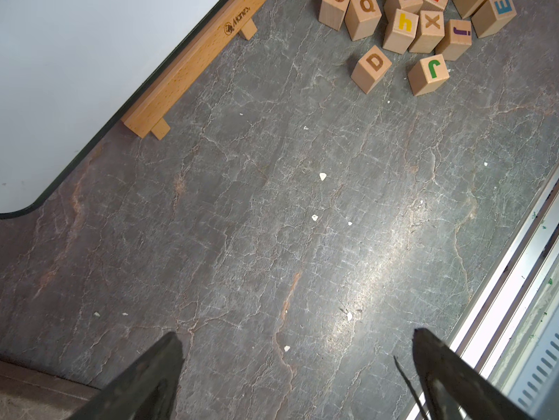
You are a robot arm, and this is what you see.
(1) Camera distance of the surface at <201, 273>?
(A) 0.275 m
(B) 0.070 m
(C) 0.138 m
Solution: A
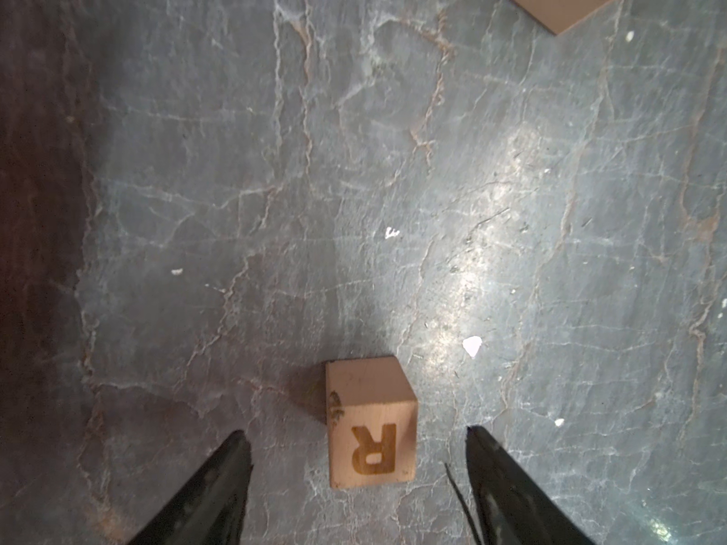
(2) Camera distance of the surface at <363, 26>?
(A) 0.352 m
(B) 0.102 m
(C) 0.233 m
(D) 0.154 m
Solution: B
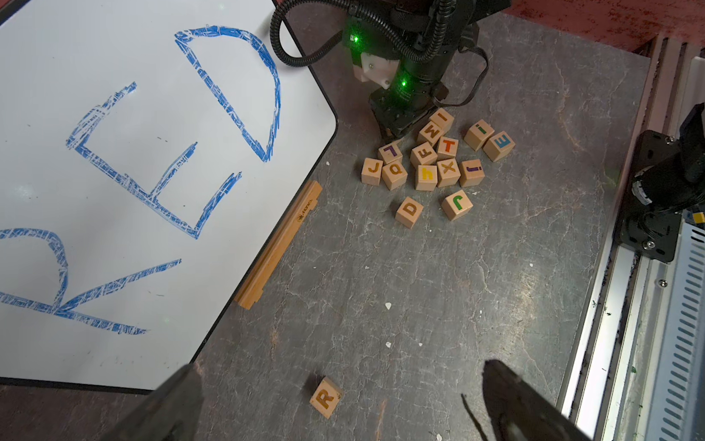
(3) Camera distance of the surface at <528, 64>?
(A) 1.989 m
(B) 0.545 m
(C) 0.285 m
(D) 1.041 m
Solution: B
